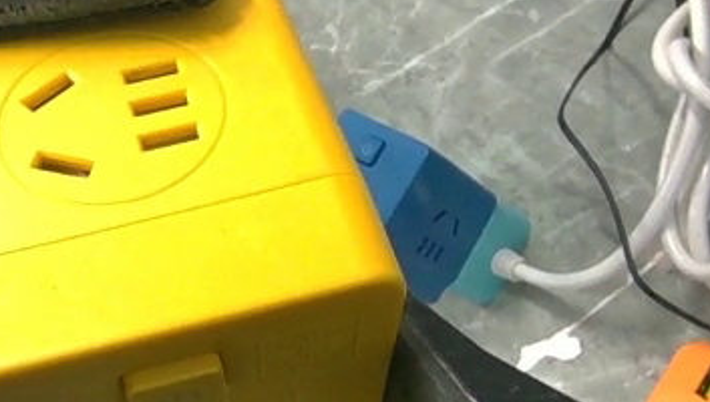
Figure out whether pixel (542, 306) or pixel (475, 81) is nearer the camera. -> pixel (542, 306)
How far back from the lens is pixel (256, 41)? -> 0.120 m
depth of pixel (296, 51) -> 0.121 m
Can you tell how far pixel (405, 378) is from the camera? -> 0.115 m
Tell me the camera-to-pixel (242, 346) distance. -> 0.101 m
